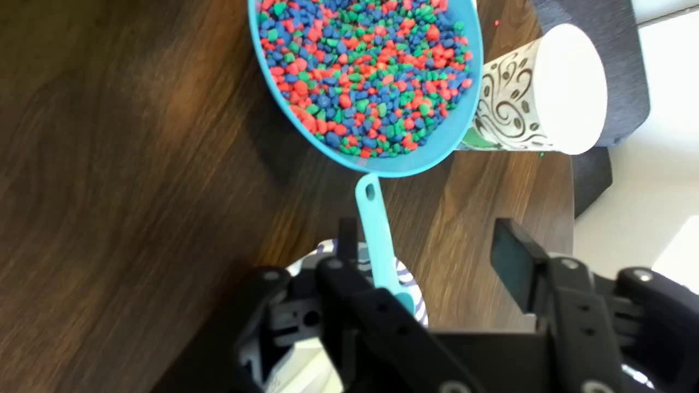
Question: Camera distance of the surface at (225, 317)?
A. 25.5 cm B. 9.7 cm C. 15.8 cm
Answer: B.

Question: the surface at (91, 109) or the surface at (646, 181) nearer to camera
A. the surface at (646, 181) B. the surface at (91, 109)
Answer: B.

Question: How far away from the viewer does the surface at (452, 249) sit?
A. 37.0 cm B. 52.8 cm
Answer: A.

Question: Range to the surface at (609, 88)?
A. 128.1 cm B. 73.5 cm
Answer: A.

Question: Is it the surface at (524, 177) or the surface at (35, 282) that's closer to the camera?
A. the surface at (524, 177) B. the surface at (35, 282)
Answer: B.

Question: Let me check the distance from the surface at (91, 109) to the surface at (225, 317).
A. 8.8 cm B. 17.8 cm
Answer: B.

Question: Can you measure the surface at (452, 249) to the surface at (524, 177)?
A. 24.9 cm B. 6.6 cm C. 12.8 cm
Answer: C.

